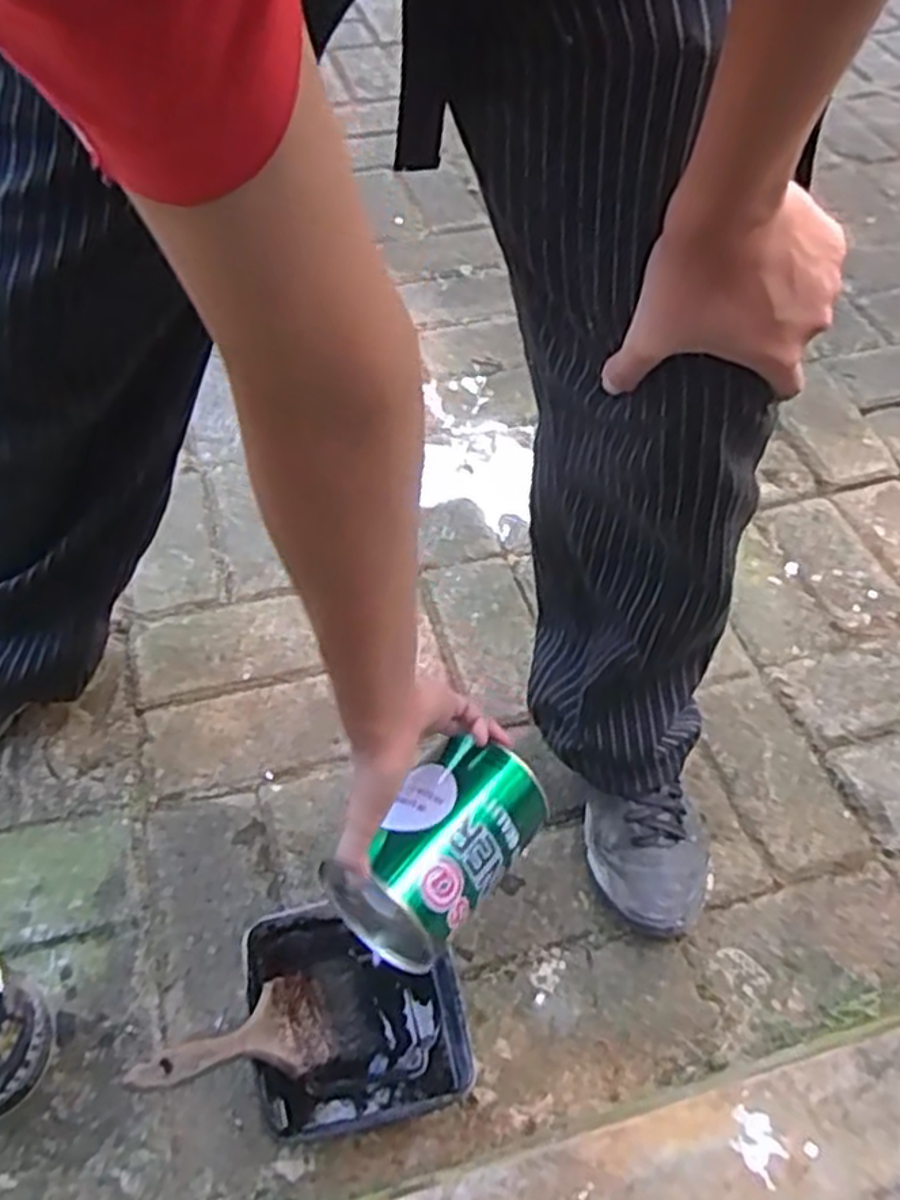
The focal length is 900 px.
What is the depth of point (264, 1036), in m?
0.636
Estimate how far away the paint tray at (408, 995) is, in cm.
70.6
